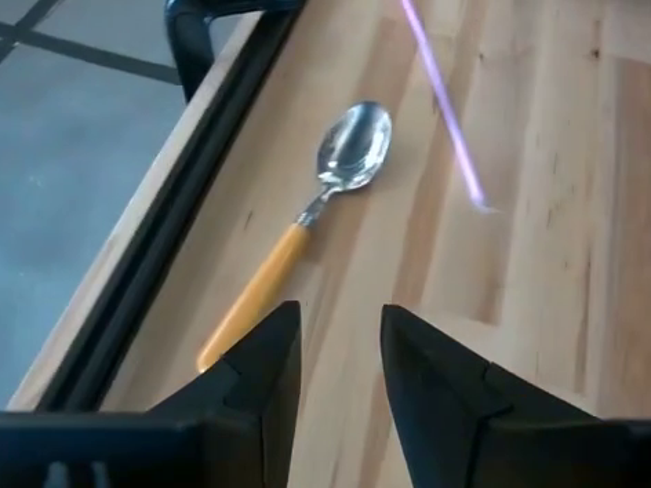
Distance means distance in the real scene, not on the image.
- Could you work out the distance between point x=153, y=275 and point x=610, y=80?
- Roughly 33.6 cm.
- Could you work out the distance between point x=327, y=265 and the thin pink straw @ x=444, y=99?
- Roughly 15.0 cm.
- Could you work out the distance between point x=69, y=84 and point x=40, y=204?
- Roughly 47.1 cm.
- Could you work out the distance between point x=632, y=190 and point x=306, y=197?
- Roughly 20.2 cm.
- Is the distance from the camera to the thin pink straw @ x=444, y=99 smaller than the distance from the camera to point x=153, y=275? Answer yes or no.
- No.
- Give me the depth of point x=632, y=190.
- Roughly 28.3 cm.
